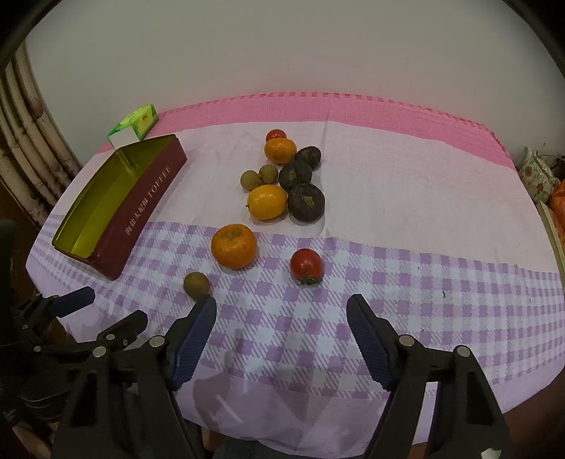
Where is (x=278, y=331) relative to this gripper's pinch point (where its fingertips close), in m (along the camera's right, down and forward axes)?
(-0.003, 0.037, 0.036)

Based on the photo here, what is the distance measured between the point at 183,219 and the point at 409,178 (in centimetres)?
29.5

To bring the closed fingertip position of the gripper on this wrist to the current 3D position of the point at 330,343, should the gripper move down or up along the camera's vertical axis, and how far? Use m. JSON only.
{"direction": "down", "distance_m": 0.044}

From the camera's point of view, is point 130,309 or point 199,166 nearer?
point 130,309

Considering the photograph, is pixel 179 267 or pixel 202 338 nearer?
pixel 202 338

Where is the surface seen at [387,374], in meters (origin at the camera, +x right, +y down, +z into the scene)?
(0.039, 0.049, 0.061)

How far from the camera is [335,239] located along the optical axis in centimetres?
20.5

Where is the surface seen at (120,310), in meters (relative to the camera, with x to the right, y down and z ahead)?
(-0.177, 0.078, 0.183)

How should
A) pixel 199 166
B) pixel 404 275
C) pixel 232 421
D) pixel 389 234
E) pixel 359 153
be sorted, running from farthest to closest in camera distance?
1. pixel 199 166
2. pixel 359 153
3. pixel 389 234
4. pixel 404 275
5. pixel 232 421

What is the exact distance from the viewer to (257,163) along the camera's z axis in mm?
289

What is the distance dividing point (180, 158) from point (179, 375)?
32.8 centimetres

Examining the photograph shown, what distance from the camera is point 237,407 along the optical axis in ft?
0.431

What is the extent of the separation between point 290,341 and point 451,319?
5.89 inches

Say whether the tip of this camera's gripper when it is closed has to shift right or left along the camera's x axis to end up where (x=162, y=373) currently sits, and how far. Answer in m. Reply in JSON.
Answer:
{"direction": "left", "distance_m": 0.043}

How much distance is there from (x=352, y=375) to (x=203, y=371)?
0.397ft

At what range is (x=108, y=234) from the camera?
191 millimetres

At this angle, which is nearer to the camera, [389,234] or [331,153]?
[389,234]

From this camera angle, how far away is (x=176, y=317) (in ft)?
0.587

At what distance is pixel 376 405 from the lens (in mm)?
120

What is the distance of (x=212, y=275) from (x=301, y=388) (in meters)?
0.130

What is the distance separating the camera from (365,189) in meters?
0.240

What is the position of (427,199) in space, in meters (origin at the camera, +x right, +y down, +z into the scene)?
(0.181, -0.050, 0.222)

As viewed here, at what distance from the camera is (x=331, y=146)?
0.294 m

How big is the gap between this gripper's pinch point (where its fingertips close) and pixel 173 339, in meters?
0.072

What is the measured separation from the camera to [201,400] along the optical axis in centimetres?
13.5

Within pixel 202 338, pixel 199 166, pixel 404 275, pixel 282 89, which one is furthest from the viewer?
pixel 282 89

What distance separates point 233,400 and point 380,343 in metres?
0.131
